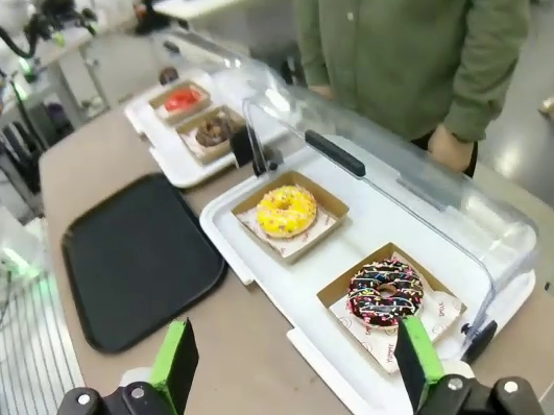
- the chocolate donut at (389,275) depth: 0.473 meters
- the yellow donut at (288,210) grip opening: 0.096 meters
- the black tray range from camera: 0.651 meters
